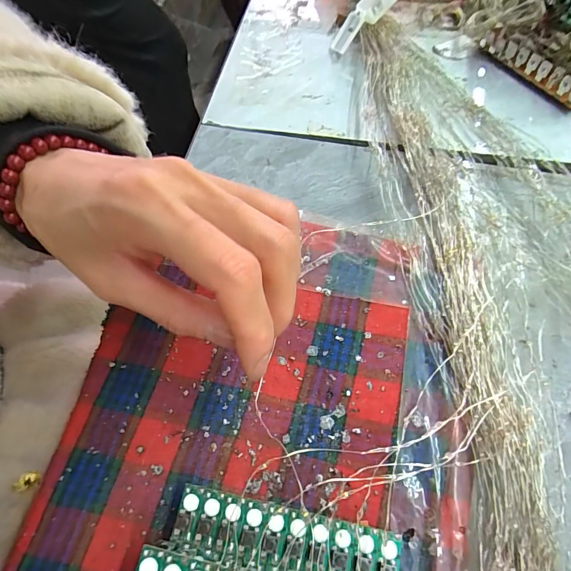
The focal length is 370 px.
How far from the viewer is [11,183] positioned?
0.508 ft

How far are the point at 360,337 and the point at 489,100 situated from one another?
20.3cm

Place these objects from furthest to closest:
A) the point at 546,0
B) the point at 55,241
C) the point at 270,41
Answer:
the point at 270,41 → the point at 546,0 → the point at 55,241

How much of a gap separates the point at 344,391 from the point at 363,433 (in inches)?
0.88

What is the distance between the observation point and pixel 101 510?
0.161m

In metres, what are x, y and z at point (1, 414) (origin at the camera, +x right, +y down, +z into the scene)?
(-0.180, 0.083, 0.226)

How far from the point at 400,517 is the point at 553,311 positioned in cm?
14.2

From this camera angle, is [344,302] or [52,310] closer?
[344,302]

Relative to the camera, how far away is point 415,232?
0.221m

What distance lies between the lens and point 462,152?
0.261m

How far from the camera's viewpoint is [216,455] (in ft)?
0.564

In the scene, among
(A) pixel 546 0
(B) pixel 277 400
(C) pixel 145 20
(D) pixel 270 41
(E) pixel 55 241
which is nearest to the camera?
(E) pixel 55 241

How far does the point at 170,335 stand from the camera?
202 millimetres

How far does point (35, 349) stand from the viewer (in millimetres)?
272

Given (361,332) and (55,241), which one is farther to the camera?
(361,332)

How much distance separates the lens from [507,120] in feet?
0.873

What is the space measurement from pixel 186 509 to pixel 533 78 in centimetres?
35.0

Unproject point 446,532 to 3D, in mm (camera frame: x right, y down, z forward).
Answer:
(71, 109, 150)

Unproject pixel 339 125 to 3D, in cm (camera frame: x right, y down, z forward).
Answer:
(3.9, -11.1, 27.5)

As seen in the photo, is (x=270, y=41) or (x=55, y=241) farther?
(x=270, y=41)

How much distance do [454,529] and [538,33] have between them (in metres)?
0.317

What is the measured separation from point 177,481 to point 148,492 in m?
0.015

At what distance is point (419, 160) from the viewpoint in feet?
0.806
